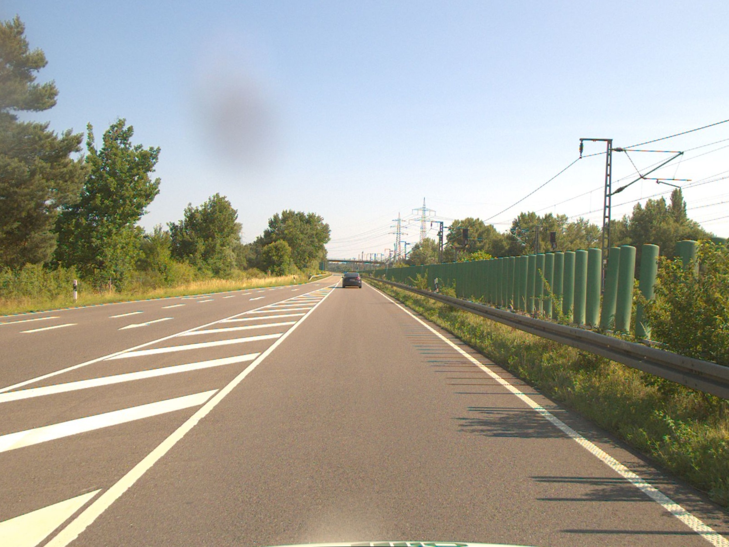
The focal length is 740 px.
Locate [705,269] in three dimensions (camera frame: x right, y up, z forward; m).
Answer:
(3.71, 0.04, 7.99)

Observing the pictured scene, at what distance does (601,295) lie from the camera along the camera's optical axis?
38.6 ft

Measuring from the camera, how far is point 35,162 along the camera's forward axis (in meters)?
30.9

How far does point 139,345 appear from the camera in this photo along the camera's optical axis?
14.9 metres

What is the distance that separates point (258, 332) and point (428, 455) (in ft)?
41.8

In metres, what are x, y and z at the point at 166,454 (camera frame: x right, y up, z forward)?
(-1.66, -1.44, 6.19)

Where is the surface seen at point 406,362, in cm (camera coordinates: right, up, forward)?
(73, -147, 1269)

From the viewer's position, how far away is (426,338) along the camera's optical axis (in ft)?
56.3

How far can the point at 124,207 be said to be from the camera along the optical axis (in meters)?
40.2

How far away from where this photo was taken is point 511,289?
702 inches

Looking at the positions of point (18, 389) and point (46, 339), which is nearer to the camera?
point (18, 389)

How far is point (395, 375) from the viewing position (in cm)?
1099

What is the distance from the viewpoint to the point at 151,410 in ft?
26.5

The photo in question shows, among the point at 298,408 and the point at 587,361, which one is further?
the point at 587,361

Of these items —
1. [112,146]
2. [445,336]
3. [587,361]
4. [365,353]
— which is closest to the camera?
[587,361]

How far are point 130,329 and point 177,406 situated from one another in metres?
11.4

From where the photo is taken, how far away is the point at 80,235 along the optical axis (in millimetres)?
39642

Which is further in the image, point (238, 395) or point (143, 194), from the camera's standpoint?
point (143, 194)

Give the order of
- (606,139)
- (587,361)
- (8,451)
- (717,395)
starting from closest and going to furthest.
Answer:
(8,451) → (717,395) → (587,361) → (606,139)

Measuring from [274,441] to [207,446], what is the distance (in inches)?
23.6

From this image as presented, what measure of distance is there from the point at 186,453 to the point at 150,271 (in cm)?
4424

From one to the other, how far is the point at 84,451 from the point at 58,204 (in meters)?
29.3

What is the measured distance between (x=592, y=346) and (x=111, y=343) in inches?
386
